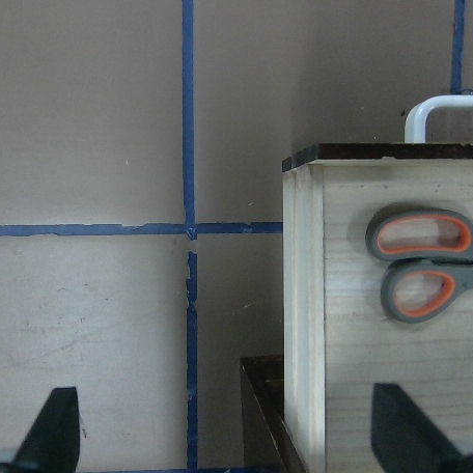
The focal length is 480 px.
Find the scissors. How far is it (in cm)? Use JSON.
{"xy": [438, 265], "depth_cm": 32.8}
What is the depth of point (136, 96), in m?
0.432
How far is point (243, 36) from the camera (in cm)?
43.0
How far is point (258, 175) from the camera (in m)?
0.443
